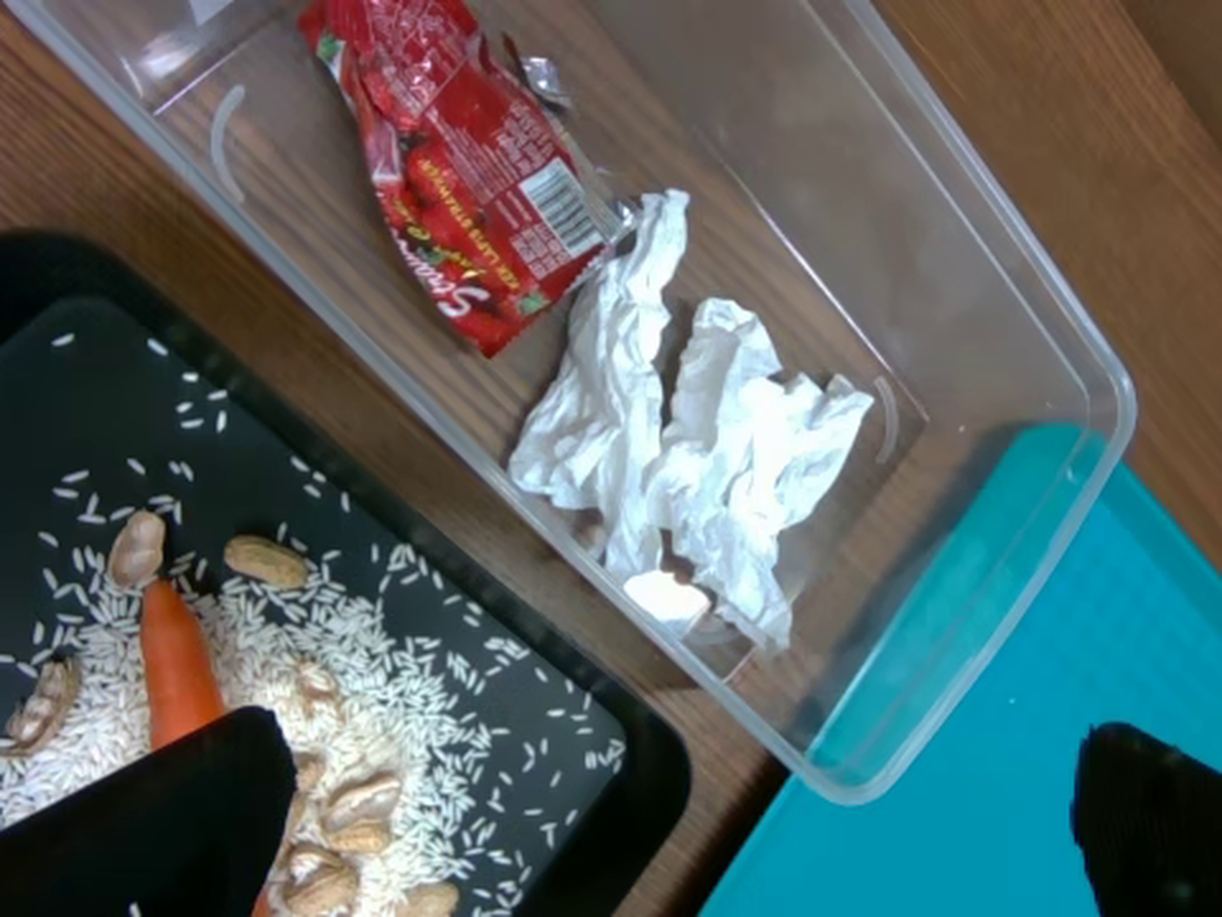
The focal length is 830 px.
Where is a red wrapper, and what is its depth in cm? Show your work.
Pixel: (492, 215)
Opposite edges: (377, 197), (527, 92)
Size in pixels = √((527 − 377)² + (197 − 92)²) = 183 px
True size ≈ 6.3 cm
Depth = focal length × true size ÷ size in pixels = 830 × 6.3 ÷ 183 = 28.6 cm
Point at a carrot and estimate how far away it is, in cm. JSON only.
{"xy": [187, 704], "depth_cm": 24.3}
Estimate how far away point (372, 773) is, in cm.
28.1
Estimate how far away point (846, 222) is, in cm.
32.7
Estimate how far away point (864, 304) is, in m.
0.357
